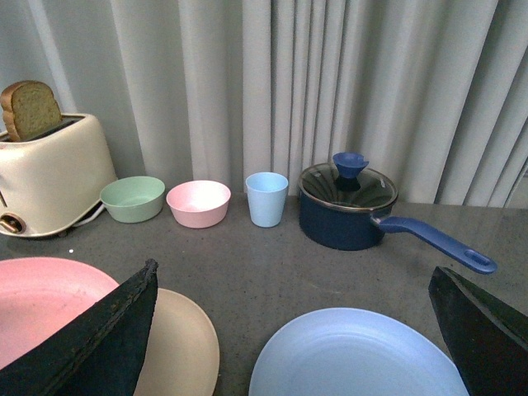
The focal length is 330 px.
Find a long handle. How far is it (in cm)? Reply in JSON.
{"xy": [455, 249], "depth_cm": 41.8}
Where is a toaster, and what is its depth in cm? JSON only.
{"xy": [55, 173], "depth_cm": 52.4}
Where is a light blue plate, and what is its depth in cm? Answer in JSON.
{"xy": [332, 351], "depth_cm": 37.6}
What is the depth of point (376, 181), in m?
0.601
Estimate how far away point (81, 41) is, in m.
0.588
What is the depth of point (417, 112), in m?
0.613
